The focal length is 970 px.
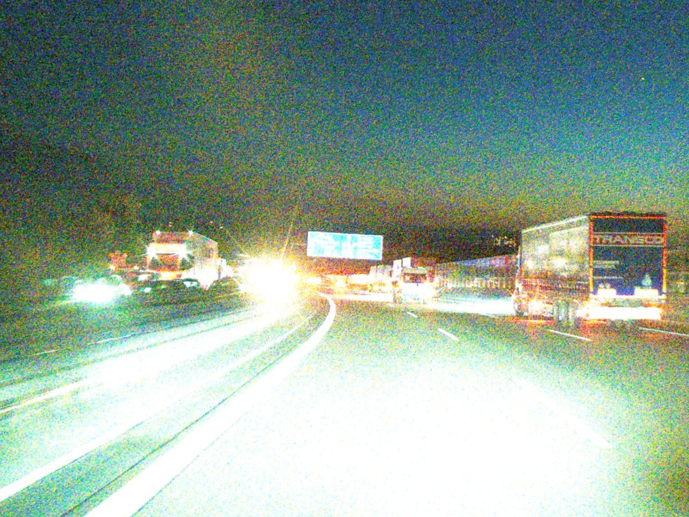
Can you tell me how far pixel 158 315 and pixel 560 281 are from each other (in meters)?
24.8

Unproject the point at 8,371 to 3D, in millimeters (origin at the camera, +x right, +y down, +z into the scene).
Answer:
(-2712, 877, 8162)

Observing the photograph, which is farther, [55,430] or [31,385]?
[55,430]

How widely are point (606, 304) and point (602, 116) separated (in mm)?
5765

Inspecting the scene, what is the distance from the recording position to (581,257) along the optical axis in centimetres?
3253

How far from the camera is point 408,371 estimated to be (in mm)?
16853

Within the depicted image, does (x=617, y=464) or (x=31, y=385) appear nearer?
(x=617, y=464)

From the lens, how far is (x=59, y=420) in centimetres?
983

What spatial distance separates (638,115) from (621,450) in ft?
75.3

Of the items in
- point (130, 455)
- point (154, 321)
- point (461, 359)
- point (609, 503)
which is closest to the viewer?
point (609, 503)

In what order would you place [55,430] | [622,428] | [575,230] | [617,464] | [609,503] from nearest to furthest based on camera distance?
[609,503], [617,464], [55,430], [622,428], [575,230]

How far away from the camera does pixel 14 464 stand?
25.4 feet

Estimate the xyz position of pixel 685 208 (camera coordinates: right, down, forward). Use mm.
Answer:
(10676, -1511, 29708)

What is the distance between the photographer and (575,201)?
30238mm

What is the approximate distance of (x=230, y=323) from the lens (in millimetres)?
20505

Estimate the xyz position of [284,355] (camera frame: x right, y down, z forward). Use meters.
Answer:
(-1.27, 1.95, 20.88)

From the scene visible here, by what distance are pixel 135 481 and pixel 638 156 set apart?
25394mm

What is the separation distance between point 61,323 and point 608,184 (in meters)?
23.6

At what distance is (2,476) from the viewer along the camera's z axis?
735cm

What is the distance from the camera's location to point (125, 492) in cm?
718

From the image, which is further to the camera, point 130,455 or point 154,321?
point 154,321

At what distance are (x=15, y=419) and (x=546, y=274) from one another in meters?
31.4

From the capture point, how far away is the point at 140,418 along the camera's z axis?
10.6 meters
